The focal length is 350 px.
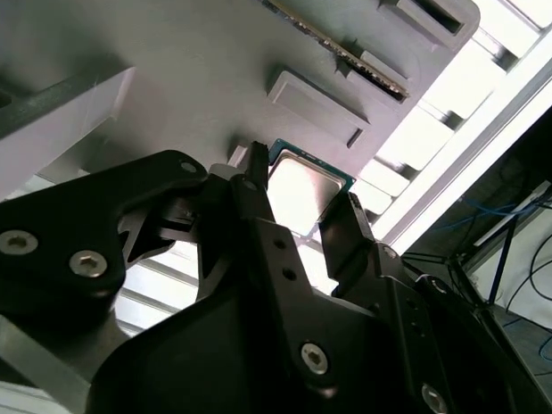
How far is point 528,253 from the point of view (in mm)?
1173

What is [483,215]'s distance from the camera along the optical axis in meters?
1.250

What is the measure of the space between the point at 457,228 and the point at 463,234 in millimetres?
34

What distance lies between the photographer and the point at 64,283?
6.0 centimetres

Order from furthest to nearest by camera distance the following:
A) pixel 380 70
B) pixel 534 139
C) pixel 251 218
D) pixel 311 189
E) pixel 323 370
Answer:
pixel 534 139 → pixel 380 70 → pixel 311 189 → pixel 251 218 → pixel 323 370

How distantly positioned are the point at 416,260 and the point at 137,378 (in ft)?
4.211

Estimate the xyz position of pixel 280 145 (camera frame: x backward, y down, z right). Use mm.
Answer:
(-138, -24, 2)

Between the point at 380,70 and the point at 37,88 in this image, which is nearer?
the point at 380,70

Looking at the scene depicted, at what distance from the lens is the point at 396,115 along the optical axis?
200 millimetres

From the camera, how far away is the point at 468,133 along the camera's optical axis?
0.702ft

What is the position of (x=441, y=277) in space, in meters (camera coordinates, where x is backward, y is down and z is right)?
(-1.283, 0.256, 0.606)

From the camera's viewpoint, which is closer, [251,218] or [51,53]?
[251,218]

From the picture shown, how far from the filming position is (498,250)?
1.135 m

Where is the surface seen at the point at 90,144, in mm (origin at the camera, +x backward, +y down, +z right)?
(-211, -38, -112)

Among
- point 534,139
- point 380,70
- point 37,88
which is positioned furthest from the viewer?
point 534,139

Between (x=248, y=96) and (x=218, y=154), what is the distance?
4.0cm

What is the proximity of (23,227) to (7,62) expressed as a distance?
17.4cm

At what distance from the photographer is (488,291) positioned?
4.030 ft

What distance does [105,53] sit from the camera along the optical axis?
0.602 ft

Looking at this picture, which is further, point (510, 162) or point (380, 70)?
point (510, 162)

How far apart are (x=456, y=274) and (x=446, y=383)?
1258 millimetres

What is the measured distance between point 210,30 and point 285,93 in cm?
4.9

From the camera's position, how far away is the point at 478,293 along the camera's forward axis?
1046 millimetres
